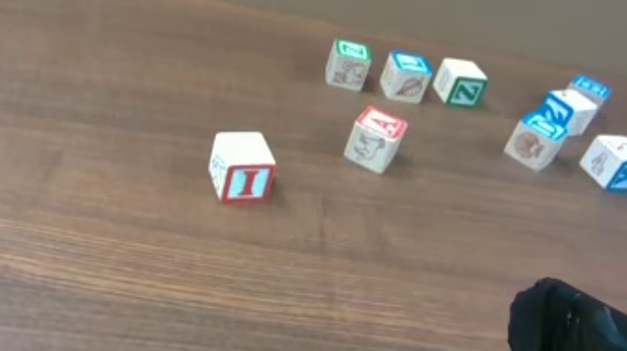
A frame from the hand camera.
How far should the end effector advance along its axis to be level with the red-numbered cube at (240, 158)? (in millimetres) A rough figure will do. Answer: 230 millimeters.
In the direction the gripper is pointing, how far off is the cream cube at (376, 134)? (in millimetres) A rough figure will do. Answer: 284 millimeters.
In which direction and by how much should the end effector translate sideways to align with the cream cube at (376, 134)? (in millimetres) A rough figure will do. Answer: 94 millimeters to the right.
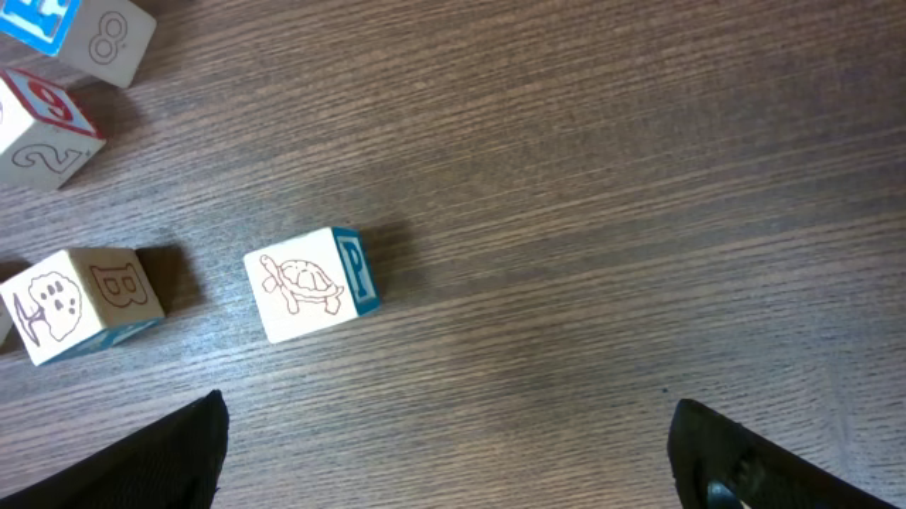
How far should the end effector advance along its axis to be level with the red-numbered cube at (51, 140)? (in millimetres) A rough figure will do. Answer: 92 millimeters.
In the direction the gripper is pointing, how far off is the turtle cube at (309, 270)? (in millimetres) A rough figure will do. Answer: 55 millimeters.
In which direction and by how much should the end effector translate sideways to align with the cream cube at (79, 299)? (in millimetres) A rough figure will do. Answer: 122 millimeters to the left.
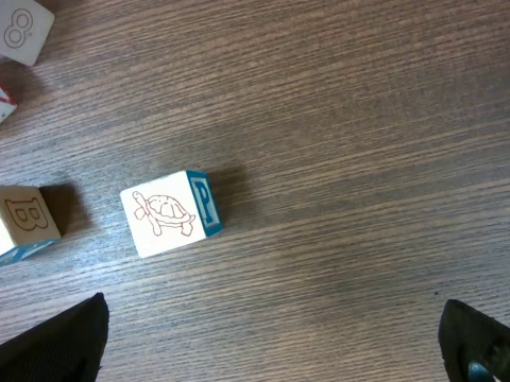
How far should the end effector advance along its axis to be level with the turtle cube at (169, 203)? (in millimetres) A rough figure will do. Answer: 54 millimeters.
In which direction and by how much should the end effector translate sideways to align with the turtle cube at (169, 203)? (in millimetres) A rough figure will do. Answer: 43 millimeters to the left.
